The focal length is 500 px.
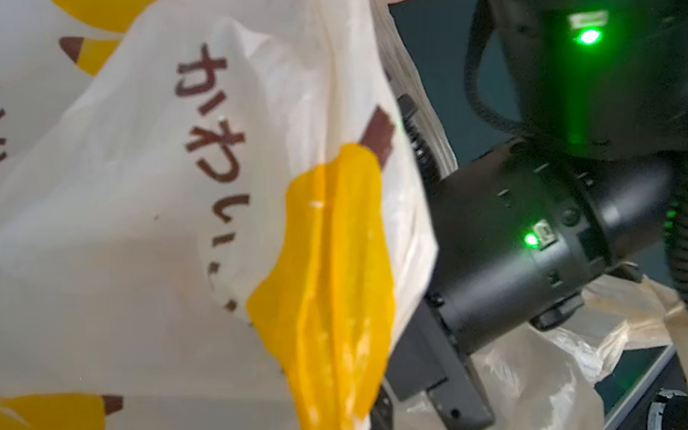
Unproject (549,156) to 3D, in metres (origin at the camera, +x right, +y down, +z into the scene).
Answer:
(0.067, -0.018, 0.162)

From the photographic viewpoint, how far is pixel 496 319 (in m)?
0.166

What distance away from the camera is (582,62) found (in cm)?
11.9

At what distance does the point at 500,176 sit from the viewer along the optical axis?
0.551ft

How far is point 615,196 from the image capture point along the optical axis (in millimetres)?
156

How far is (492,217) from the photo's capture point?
0.164m

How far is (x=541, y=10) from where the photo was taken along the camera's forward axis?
0.376 ft

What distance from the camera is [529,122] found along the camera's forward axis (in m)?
0.152

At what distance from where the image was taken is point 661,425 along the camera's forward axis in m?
0.426

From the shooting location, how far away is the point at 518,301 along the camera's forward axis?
0.163 meters
